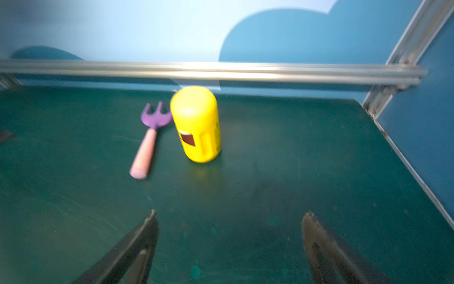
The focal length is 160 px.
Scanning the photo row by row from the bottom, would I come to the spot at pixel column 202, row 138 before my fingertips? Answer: No
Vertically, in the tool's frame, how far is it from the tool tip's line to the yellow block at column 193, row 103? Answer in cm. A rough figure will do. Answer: Up: 2 centimetres
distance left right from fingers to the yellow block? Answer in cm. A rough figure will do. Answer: Left: 6 centimetres
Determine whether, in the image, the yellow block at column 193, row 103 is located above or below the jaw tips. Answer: Above
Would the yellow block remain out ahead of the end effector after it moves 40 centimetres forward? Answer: No
